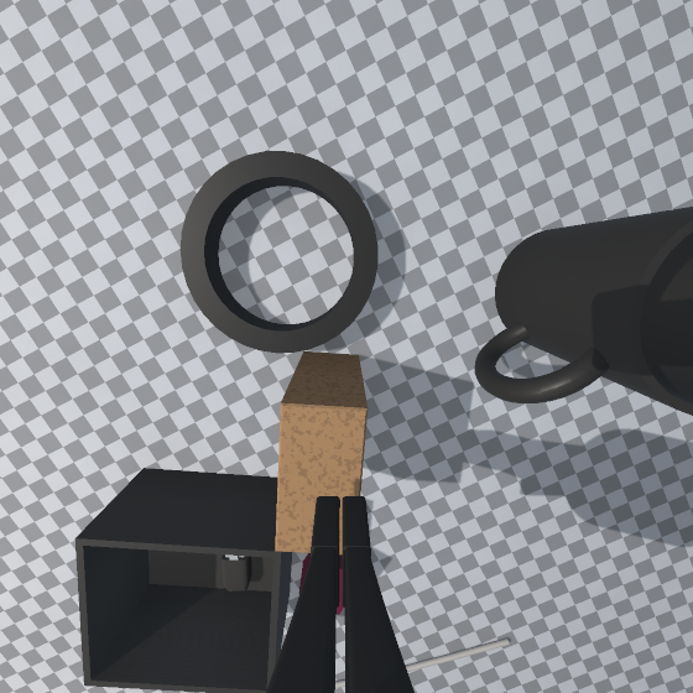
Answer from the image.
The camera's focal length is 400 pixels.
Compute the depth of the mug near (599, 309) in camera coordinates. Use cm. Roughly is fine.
14 cm
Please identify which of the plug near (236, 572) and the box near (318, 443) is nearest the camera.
the box
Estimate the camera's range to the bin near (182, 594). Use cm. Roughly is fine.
26 cm
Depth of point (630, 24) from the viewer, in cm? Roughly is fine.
21 cm
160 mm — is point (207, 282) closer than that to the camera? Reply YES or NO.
NO
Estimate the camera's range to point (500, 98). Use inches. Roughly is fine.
8 in
